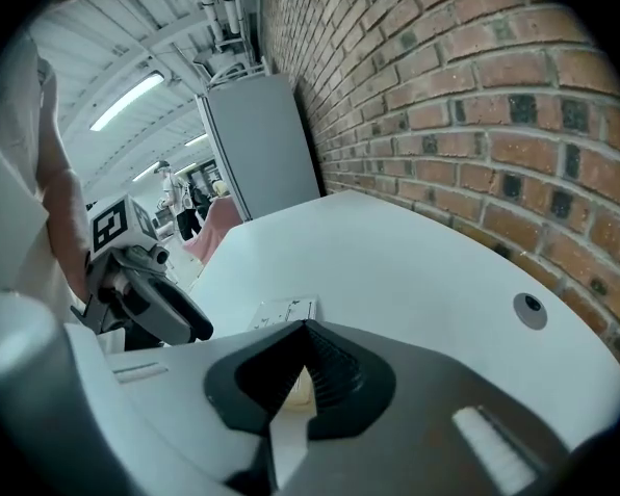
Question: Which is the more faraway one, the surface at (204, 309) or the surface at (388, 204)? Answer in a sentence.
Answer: It would be the surface at (388, 204).

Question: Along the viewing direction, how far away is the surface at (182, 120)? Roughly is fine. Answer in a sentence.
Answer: It's roughly 2539 millimetres from the lens.

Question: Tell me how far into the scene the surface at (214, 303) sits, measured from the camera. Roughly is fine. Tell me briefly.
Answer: Approximately 274 millimetres.

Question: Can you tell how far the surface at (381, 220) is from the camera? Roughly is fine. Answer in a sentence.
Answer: The depth is 380 millimetres.

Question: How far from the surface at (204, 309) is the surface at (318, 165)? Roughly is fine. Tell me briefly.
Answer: Close to 1090 millimetres.

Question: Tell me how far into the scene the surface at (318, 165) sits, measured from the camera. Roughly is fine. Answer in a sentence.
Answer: It's about 1044 millimetres away.

